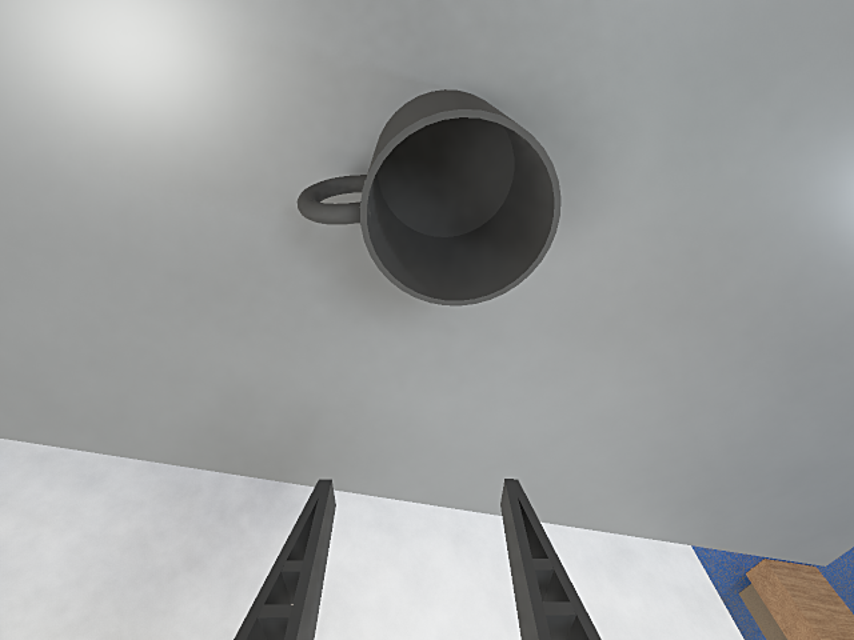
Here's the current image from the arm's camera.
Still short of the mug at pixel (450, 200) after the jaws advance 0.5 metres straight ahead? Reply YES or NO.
NO

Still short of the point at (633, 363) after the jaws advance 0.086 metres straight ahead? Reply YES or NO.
YES

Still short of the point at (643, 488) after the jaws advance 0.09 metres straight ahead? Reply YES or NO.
YES

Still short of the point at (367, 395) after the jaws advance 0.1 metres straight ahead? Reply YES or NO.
YES

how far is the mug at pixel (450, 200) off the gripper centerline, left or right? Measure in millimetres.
right: 20 millimetres

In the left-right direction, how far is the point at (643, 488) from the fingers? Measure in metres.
right: 0.235 metres

